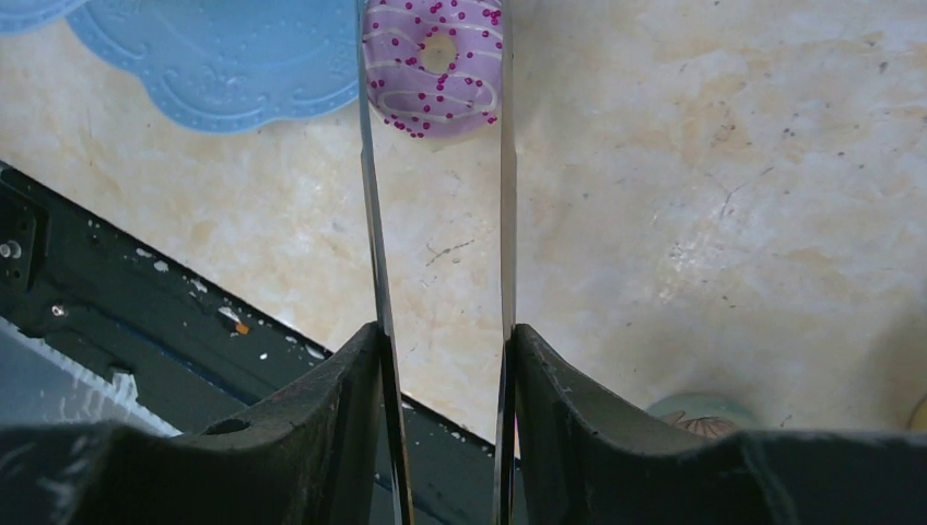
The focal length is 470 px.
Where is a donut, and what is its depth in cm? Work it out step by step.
Pixel: (433, 38)
Edge pixels: (366, 69), (501, 69)
Apparent size = 501 - 366 = 135 px
Actual size ≈ 4.8 cm
Depth = focal length × actual size / apparent size = 470 × 4.8 / 135 = 16.7 cm
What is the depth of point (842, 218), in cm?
21.5
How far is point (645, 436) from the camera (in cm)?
6.7
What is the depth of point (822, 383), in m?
0.232
